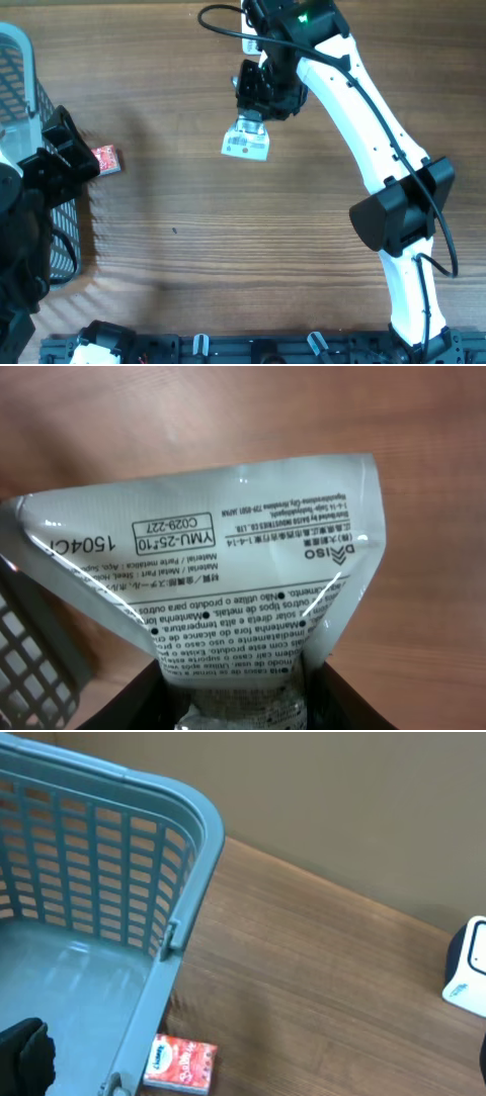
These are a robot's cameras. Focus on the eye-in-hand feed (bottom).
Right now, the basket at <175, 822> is 33 centimeters from the gripper tips.
